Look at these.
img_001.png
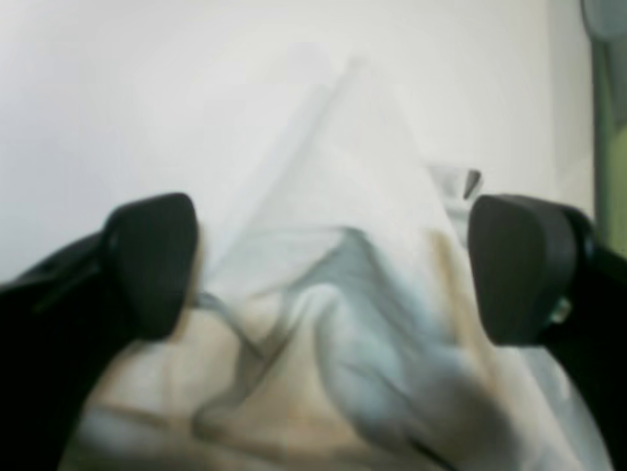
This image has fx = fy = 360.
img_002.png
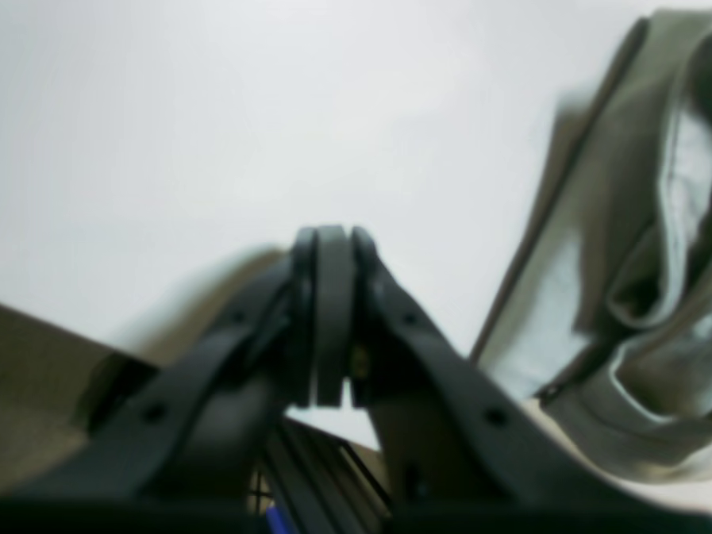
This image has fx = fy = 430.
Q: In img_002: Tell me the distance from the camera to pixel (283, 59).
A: 0.109 meters.
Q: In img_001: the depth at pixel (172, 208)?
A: 0.087 meters.
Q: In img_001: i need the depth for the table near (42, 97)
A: 0.110 meters.
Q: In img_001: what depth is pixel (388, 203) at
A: 0.181 meters.
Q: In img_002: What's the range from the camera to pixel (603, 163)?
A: 0.178 meters.
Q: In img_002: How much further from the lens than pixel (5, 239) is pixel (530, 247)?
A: 0.090 meters.
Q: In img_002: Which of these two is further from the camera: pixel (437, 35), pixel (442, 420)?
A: Pixel (437, 35).
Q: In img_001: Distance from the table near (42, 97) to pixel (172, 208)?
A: 0.063 meters.
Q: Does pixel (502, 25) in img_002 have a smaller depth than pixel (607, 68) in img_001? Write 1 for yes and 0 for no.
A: 1
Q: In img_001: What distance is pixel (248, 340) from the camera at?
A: 0.142 meters.
